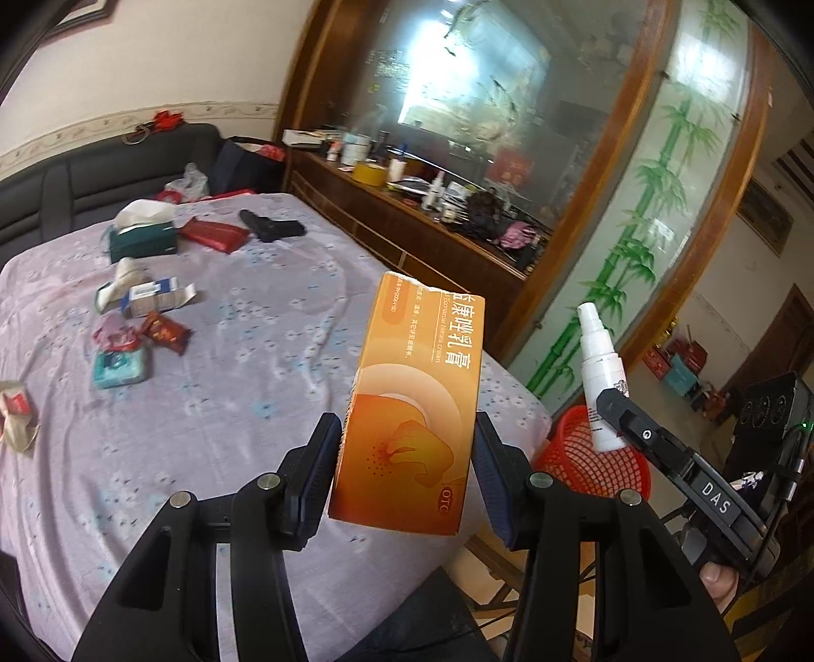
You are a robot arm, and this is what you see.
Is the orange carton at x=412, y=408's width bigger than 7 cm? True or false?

False

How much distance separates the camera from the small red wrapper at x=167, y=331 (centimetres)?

Approximately 31.0 cm.

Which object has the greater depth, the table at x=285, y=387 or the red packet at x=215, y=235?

It would be the red packet.

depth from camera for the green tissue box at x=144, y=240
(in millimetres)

Close to 389 mm.

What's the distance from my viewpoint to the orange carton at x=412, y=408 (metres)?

Close to 0.102 m.

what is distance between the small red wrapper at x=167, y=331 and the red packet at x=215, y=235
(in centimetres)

Estimated: 29.7 cm.

